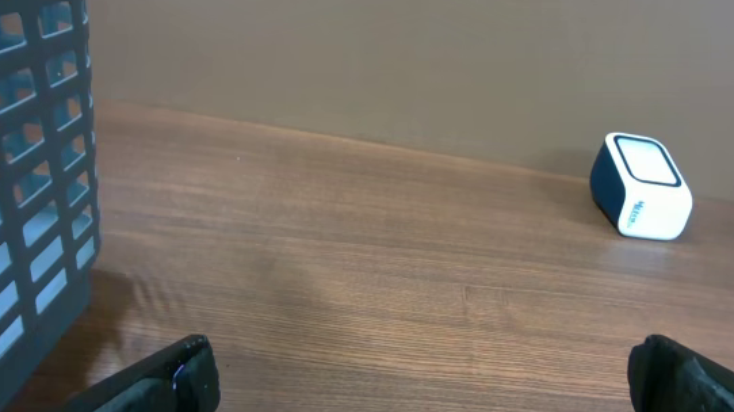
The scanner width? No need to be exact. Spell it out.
Twelve centimetres.
